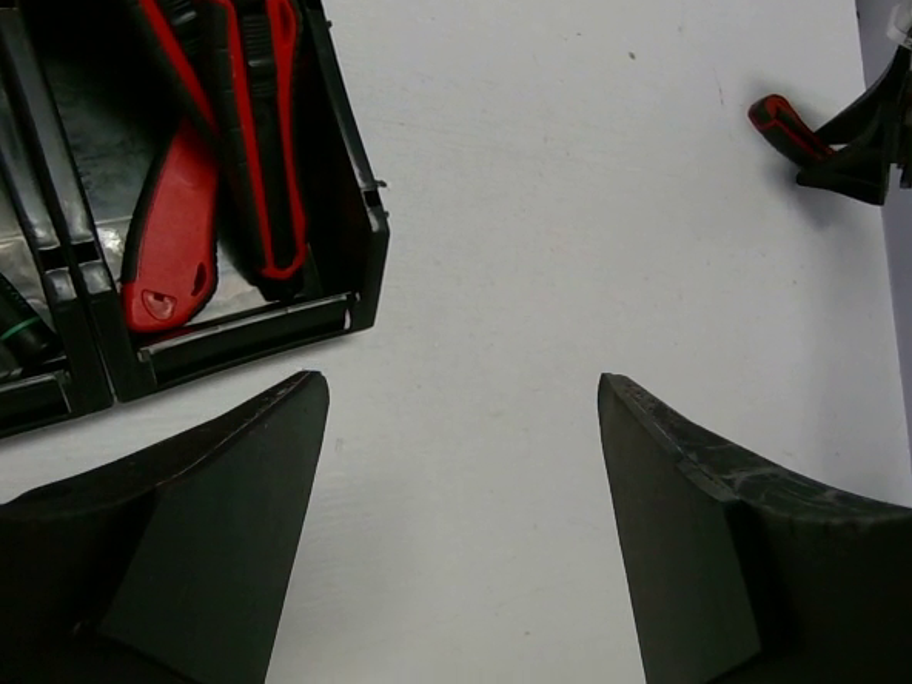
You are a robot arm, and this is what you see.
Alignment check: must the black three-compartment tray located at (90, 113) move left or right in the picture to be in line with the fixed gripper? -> right
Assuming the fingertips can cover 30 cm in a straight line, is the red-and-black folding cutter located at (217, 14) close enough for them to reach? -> Yes.
